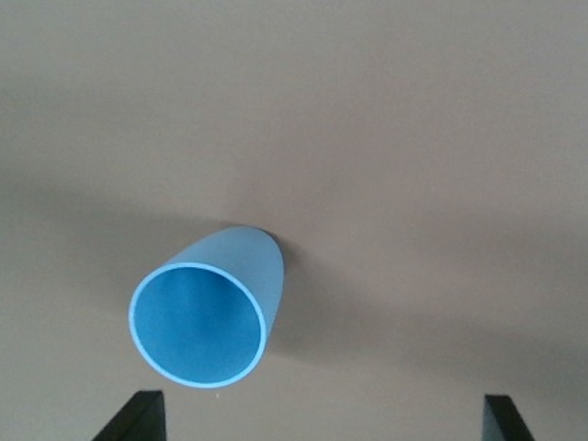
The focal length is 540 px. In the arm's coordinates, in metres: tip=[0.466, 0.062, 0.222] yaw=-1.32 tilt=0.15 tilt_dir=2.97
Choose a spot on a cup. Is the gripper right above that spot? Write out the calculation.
Cup: at (201, 312)
Spot straight below the gripper: (365, 213)
Error right in the picture: about -0.109 m
Error up in the picture: about -0.057 m
Picture right, in the arm's axes = (cos(yaw), sin(yaw)) = (cos(-1.32), sin(-1.32)) = (0.248, -0.969)
Picture up, in the arm's axes = (-sin(yaw), cos(yaw)) = (0.969, 0.248)
Move = error right * picture right + error up * picture up = -0.109 * (0.248, -0.969) + (-0.057) * (0.969, 0.248) = (-0.082, 0.091) m
Target = tip + move = (0.466, 0.062) + (-0.082, 0.091) = (0.384, 0.153) m
Length of the move = sqrt((-0.082)^2 + 0.091^2) = 0.122 m
Lined up (within 0.02 m)? 0.122 >= 0.02, so no
